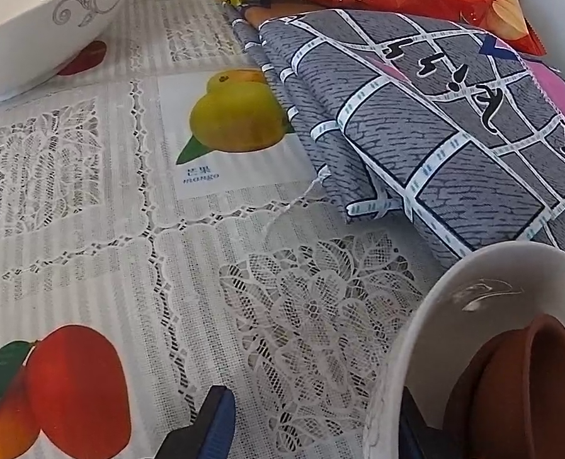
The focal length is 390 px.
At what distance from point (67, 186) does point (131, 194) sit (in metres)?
0.04

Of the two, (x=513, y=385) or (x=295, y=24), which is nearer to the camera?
(x=513, y=385)

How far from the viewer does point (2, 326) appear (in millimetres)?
127

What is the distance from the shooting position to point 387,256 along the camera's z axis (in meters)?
0.16

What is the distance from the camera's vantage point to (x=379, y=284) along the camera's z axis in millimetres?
155

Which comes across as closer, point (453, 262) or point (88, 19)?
point (453, 262)

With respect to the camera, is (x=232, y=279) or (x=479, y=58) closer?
(x=232, y=279)

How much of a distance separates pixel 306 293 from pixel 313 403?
0.141ft

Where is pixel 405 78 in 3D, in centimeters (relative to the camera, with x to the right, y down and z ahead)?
(6.4, -8.4, 19.1)

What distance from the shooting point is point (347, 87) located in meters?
0.16

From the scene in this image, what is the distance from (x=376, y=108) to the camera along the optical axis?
147 mm

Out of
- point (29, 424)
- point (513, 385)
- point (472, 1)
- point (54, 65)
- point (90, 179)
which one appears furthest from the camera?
point (472, 1)

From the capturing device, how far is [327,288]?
152mm

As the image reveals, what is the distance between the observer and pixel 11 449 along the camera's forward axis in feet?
0.33

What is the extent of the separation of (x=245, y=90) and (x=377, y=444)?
7.48 inches

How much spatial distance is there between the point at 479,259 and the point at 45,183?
7.48 inches

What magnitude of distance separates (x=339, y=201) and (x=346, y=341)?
0.06 metres

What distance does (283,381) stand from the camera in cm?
12.9

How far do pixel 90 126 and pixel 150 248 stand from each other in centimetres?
9.0

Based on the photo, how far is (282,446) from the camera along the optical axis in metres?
0.12

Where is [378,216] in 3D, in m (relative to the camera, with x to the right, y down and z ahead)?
(0.041, -0.006, 0.163)

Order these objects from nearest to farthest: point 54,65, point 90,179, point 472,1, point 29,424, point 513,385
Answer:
point 513,385 → point 29,424 → point 90,179 → point 54,65 → point 472,1

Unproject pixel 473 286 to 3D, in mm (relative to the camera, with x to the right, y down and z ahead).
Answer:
(59, 16, 108)
